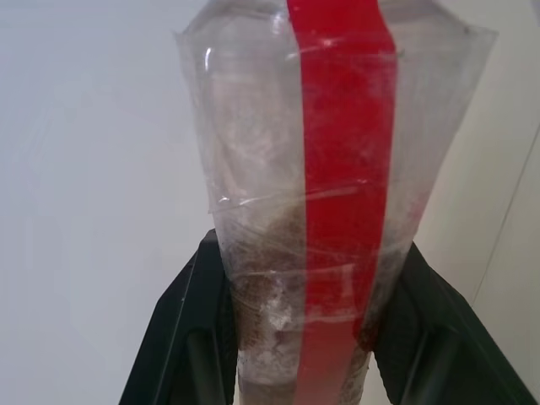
Input: does the camera sit more than 0.036 meters from the point at (396, 253)
Return a boolean.
Output: True
Input: Judge whether the point at (241, 261) lies more than 0.2 meters away from the camera. Return a boolean.
Output: False
Input: Find the depth of the point at (492, 350). No need to be exact.
Output: Approx. 0.06 meters
Input: I need to know if the point at (379, 262) is closer than 0.095 meters to the camera. Return a boolean.
Output: True
Input: What distance is the point at (275, 314) from the camera at? No need to be exact.
Output: Approx. 0.07 meters
Input: What's the distance from my viewpoint to the point at (347, 288)? No need to be exact.
Output: Approx. 0.06 meters
